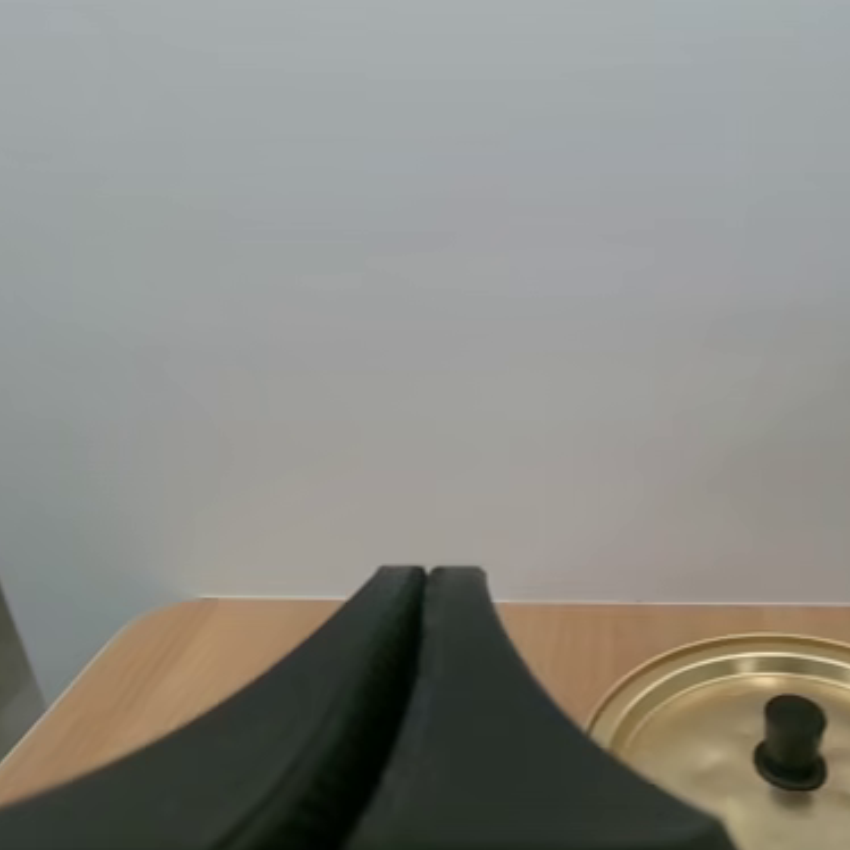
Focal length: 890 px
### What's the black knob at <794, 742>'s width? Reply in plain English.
Width-wise, the black knob at <794, 742> comes in at 2.4cm.

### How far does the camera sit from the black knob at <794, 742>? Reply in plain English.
From where the picture was taken, the black knob at <794, 742> is about 31.6cm away.

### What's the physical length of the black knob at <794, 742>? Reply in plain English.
The longest side of the black knob at <794, 742> is approximately 3.4cm.

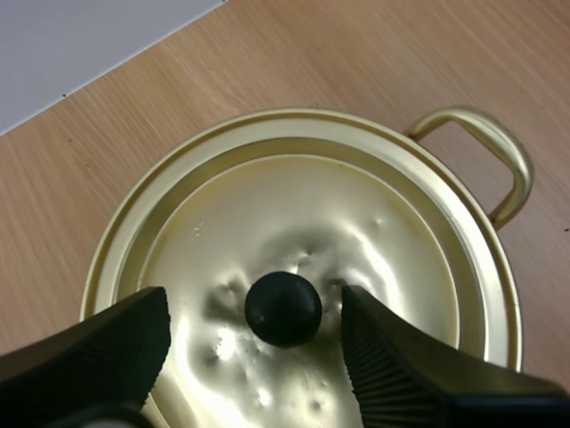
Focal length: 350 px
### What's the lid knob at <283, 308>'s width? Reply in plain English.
Width-wise, the lid knob at <283, 308> comes in at 2.6cm.

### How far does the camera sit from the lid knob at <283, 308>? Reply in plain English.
From where the picture was taken, the lid knob at <283, 308> is about 10.8cm away.

